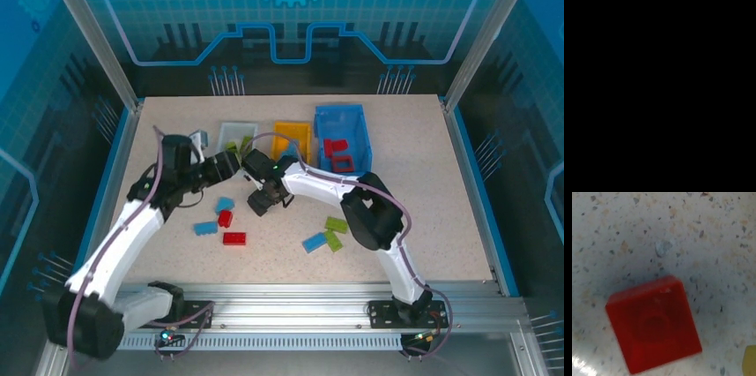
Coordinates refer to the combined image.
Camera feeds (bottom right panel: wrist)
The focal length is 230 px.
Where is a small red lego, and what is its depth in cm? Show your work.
Pixel: (653, 331)
Opposite edges: (616, 336), (690, 312)
Size in pixels = √((690 − 616)² + (336 − 312)²) = 78 px
True size ≈ 3.1 cm
Depth = focal length × true size ÷ size in pixels = 230 × 3.1 ÷ 78 = 9.1 cm
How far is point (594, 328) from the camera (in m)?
0.114
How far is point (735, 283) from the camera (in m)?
0.115
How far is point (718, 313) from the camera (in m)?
0.117
